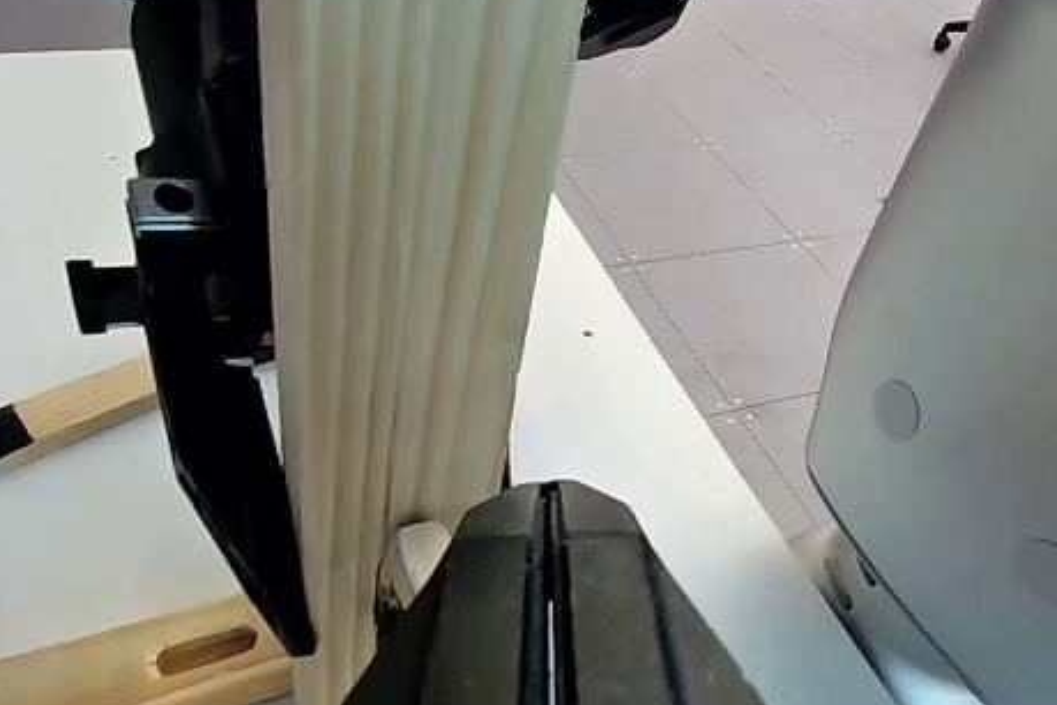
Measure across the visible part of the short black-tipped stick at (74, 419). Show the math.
Real span ≈ 2.2 cm
Edges: (60, 387), (82, 437)
Apparent span = √((82 - 60)² + (437 - 387)²) = 55 px
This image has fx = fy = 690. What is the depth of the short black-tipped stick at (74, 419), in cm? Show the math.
Distance = focal length × real span / apparent span = 690 × 2.2 / 55 = 27.6 cm
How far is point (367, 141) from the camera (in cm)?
9.2
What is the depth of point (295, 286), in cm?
10.3
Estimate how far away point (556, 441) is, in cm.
33.6
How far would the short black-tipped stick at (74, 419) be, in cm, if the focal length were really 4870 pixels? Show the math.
Distance = focal length × real span / apparent span = 4870 × 2.2 / 55 = 194.8 cm
